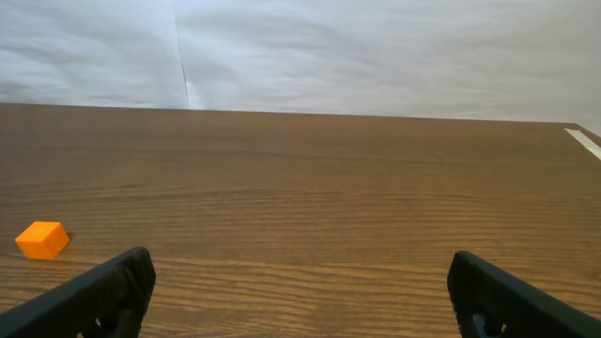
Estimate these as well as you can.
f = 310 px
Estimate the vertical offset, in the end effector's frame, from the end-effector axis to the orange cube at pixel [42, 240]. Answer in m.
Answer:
Down 0.124 metres
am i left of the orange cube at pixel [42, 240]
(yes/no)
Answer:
No
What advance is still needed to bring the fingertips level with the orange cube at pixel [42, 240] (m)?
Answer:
Roughly 0.149 metres
